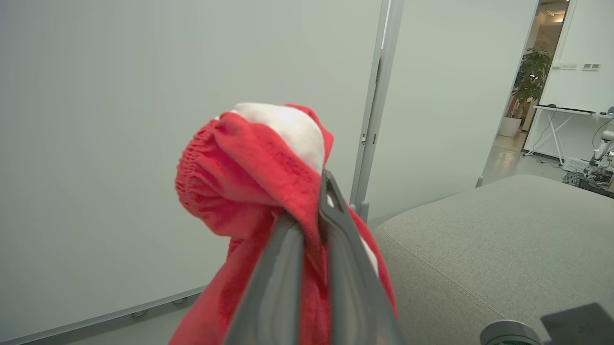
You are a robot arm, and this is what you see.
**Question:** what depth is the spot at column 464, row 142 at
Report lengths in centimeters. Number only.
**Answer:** 111.6

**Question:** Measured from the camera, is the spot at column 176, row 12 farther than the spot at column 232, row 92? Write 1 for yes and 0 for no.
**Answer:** 0

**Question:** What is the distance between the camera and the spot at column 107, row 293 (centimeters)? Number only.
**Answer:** 51.2

